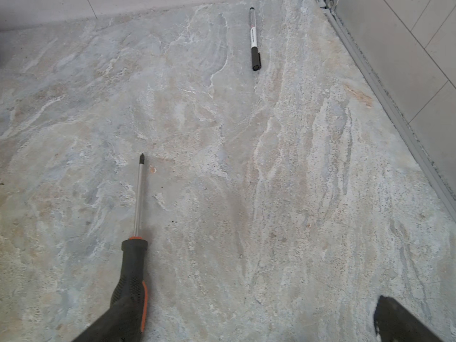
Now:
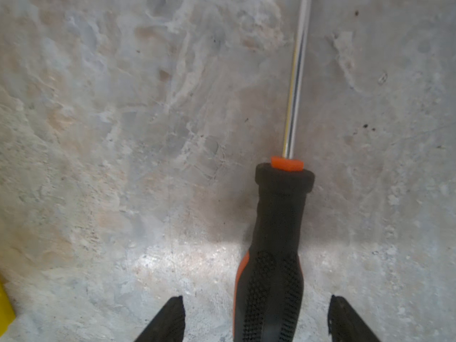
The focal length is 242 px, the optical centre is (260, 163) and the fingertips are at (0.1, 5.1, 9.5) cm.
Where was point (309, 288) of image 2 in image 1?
[159, 308]
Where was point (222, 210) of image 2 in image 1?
[111, 275]
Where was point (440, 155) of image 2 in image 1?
[205, 225]
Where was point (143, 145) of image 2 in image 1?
[75, 253]
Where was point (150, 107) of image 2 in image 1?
[80, 236]
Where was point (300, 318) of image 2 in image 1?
[154, 329]
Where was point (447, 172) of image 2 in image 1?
[210, 230]
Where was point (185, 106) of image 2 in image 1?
[96, 232]
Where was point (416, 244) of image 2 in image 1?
[207, 266]
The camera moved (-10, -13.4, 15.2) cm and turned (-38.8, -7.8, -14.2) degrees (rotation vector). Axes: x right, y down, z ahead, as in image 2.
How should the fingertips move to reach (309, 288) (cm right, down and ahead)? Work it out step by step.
Same point in image 1: (159, 308)
Lens distortion: small
Corrected for the turn = (159, 308) rotated by (38.8, 7.8, 14.2) degrees = (197, 108)
Disparity in y = 108 - 288 = -180 px
Pixels from centre = 108 - 163 = -55 px
Depth = (focal length * move down - pixels from centre * move ahead) / disparity = (242 * (-13.4) - (-55) * 15.2) / (-180) = (-3242.8 - (-836)) / (-180) = -2406.8 / (-180) = 13.4 cm
Right of the camera: about 2.7 cm
Down from the camera: about 6.4 cm
Offset = (right, down, depth) - fingertips = (2.7, 6.4, 13.4) - (0.1, 5.1, 9.5) = (2.6, 1.3, 3.9) cm
Between the fingers? no
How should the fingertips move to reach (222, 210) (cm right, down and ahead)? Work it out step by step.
Same point in image 1: (111, 275)
Lens distortion: small, but non-square pixels can throw off triangulation
Depth: about 12.0 cm
Right of the camera = (x - centre x) * depth / focal length = (222 - 260) * 12.0 / 242 = -1.9 cm
Down from the camera = (y - centre y) * depth / focal length = (210 - 163) * 12.0 / 242 = 2.3 cm
Offset = (right, down, depth) - fingertips = (-1.9, 2.3, 12.0) - (0.1, 5.1, 9.5) = (-2.0, -2.8, 2.5) cm
Between the fingers? no
